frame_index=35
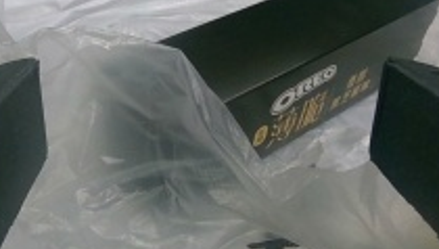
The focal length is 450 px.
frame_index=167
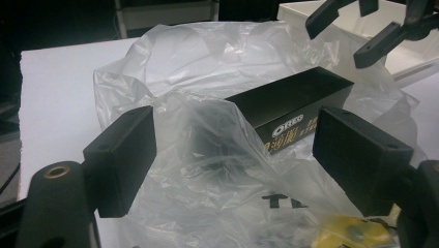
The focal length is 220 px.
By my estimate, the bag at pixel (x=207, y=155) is 15.4 centimetres from the camera.
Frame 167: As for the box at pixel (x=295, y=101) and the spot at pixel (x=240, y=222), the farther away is the box at pixel (x=295, y=101).
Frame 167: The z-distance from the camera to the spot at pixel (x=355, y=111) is 27.3 centimetres.
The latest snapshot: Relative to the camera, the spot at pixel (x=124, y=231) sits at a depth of 16.1 centimetres.
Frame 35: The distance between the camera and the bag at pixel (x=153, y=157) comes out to 14.7 centimetres.
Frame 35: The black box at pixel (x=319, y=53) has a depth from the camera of 20.0 centimetres.
